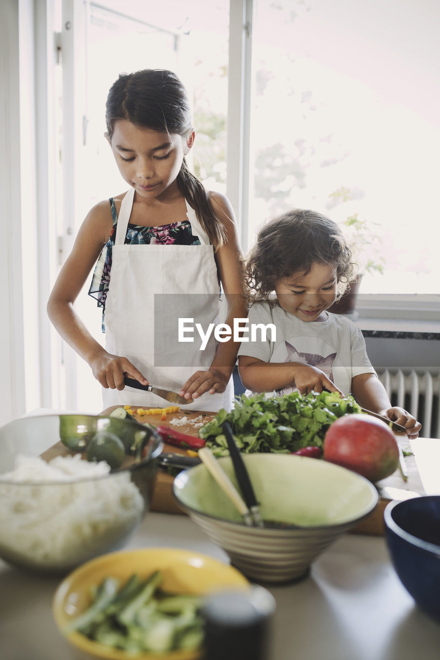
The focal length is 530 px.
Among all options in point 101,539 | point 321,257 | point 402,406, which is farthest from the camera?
point 402,406

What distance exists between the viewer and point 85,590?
452 mm

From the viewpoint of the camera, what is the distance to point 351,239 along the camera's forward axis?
7.23ft

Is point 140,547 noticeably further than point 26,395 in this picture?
No

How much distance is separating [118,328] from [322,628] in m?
1.17

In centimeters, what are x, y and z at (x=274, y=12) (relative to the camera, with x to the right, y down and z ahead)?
(24, -143, 241)

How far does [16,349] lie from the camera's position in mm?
2506

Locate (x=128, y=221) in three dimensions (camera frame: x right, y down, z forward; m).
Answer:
(-0.26, -0.31, 1.52)

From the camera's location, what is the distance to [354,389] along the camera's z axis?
1576mm

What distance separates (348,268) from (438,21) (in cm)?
136

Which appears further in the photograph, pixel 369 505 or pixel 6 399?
pixel 6 399

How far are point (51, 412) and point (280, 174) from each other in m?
1.66

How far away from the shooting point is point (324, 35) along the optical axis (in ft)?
7.84

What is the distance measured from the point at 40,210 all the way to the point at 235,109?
3.35 ft

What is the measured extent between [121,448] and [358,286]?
1757 millimetres

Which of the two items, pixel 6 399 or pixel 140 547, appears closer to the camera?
pixel 140 547

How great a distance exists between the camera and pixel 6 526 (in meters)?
0.54

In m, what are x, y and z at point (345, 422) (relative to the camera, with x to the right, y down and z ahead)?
(0.18, 0.13, 0.77)

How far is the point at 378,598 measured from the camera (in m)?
0.57

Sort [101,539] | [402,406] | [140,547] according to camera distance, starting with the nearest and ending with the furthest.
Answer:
[101,539]
[140,547]
[402,406]

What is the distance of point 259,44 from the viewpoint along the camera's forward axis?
2.45 metres

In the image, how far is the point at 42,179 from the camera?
250 cm

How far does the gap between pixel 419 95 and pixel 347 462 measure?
2.12m
